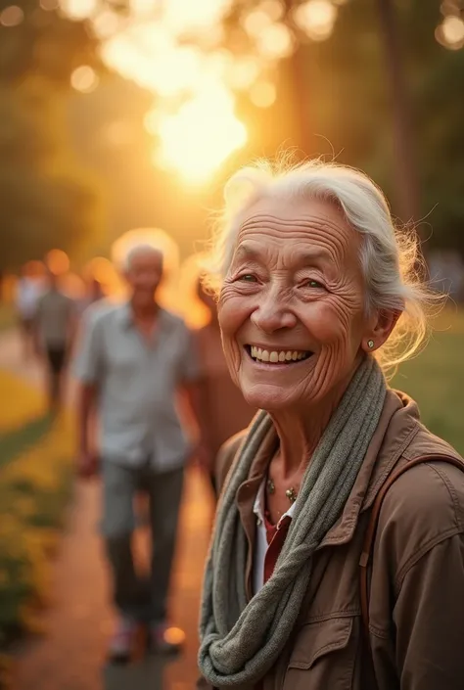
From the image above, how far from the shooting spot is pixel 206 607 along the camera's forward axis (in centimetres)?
227

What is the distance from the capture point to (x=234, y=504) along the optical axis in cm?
231

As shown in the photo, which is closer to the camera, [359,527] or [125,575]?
[359,527]

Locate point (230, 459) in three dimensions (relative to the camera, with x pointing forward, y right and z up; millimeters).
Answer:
(2607, -4, -342)

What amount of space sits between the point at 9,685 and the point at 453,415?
3.01 m

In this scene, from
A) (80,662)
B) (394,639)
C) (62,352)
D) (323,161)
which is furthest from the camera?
(62,352)

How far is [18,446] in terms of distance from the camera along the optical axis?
9852 millimetres

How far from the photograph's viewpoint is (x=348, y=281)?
6.65ft

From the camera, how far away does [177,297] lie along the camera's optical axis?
6.18m

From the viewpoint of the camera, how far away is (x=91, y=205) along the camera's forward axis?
49562 millimetres

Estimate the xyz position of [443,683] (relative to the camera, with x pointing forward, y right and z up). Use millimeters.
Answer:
(1736, 422, -674)

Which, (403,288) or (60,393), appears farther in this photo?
(60,393)

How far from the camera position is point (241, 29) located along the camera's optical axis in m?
13.5

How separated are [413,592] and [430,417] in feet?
12.6

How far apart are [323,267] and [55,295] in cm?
1008

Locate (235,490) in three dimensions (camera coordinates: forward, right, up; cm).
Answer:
(233, 1, -39)

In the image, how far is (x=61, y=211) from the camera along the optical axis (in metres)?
47.1

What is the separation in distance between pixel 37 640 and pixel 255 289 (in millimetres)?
3699

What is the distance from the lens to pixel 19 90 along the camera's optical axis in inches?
602

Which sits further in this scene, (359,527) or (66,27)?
(66,27)

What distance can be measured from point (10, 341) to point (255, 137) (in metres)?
12.2

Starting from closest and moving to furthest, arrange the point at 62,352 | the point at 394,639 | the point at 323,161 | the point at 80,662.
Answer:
the point at 394,639 < the point at 323,161 < the point at 80,662 < the point at 62,352

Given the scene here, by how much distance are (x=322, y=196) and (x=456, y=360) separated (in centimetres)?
634
